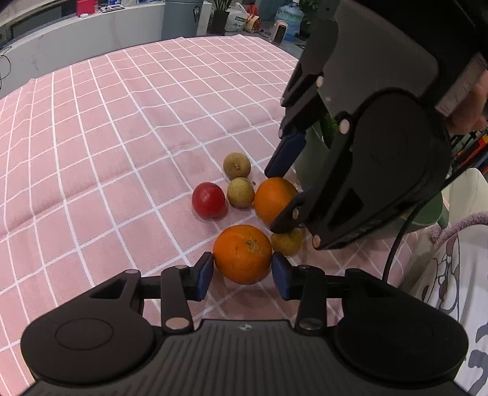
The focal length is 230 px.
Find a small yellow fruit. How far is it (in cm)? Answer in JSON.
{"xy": [288, 242], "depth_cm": 18.2}
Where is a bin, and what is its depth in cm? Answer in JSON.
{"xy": [181, 18], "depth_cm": 101.8}
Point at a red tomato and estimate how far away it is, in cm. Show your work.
Pixel: (208, 199)
Edges: (207, 182), (211, 220)
Size in pixels = √((211 − 207)² + (220 − 182)²) = 38 px
Real size ≈ 3.1 cm
Depth = focal length × real size / size in pixels = 230 × 3.1 / 38 = 18.8 cm
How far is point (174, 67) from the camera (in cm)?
31.9
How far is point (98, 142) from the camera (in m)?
0.204
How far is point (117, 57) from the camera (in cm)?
31.1
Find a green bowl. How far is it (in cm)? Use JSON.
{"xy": [427, 213], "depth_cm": 17.6}
